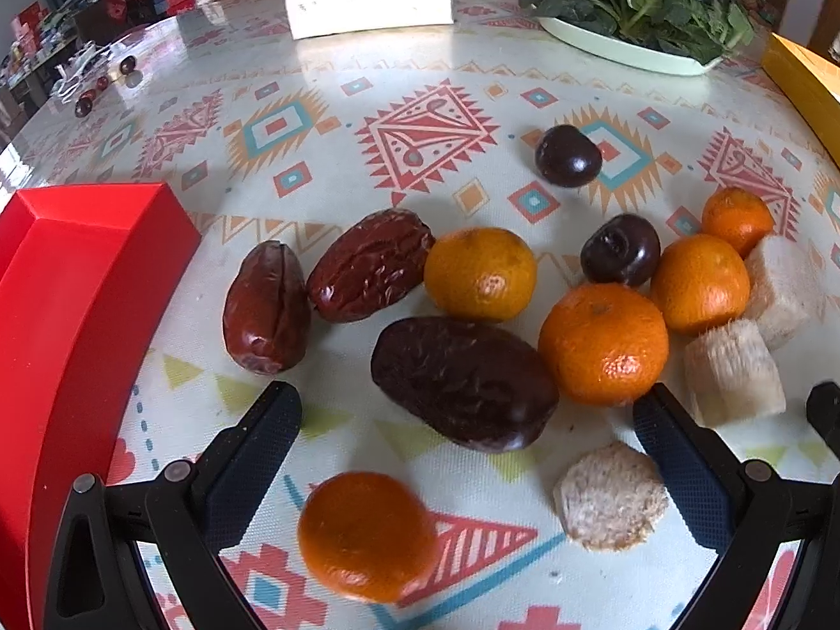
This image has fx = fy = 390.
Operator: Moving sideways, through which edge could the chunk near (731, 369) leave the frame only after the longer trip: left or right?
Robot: left
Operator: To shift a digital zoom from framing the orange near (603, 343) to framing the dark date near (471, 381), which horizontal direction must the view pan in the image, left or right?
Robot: left
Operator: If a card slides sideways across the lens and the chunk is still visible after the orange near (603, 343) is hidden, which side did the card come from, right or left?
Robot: left
